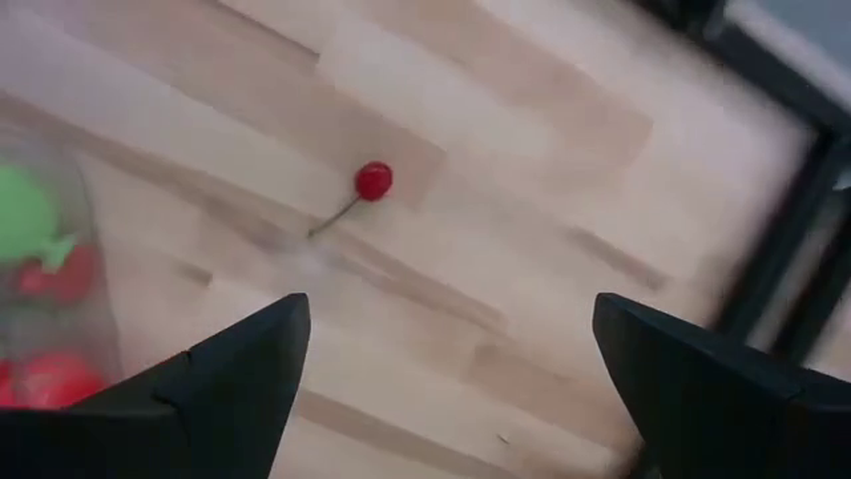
> Gripper aimed at the red cherry at (374, 178), within 0.02 meters?
no
> Along the approach vector, what's the offset from the TCP to the green fruit? Roughly is fine.
~0.11 meters
> For the next grasp on the green fruit, shift left or shift right?
left
> How far forward, along the gripper's axis, is the red cherry at (374, 178) from the tips of the jaws? Roughly is fine.
~0.15 meters
